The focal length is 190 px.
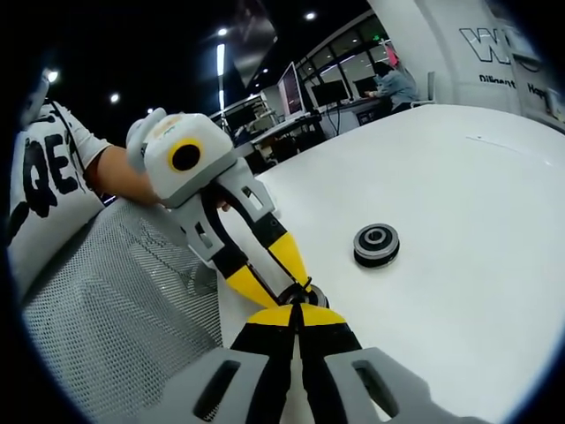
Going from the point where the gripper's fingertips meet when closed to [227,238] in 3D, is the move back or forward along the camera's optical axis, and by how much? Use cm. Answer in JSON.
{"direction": "forward", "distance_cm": 2.1}

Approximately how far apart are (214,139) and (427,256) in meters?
0.20

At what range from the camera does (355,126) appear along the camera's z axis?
5.852ft

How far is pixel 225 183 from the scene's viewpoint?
5.99 inches

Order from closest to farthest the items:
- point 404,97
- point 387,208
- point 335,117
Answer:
point 387,208
point 404,97
point 335,117

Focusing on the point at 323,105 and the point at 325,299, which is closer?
the point at 325,299

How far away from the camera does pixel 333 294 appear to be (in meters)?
0.14

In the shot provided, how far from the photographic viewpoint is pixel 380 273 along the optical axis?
0.14 metres

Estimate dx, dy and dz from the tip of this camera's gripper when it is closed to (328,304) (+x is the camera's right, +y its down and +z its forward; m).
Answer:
(0.027, 0.010, 0.013)

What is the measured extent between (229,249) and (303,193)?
222 millimetres

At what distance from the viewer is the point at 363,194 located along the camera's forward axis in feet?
0.82

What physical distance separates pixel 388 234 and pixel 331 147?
45.6 cm

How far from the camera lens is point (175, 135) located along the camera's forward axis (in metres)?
0.10

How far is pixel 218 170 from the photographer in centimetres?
14.9

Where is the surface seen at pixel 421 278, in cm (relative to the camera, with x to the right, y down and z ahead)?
(10.3, 4.9, 11.6)

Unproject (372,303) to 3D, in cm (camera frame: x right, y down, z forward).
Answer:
(6.2, 6.6, 12.1)

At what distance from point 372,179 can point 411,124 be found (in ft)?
1.29

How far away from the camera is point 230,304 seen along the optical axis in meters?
0.18

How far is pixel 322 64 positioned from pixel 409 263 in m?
4.77

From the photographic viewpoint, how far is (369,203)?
0.749ft

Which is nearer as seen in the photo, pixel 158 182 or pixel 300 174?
pixel 158 182

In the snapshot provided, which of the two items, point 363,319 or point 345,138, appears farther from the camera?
point 345,138

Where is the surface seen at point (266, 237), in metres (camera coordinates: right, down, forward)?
(-0.019, 0.016, 0.140)

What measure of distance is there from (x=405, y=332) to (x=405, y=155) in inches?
12.49

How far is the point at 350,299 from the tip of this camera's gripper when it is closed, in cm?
4.4

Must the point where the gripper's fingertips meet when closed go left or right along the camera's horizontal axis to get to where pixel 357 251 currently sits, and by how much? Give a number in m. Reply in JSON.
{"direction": "right", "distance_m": 0.054}

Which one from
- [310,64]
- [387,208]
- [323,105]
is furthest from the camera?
[310,64]
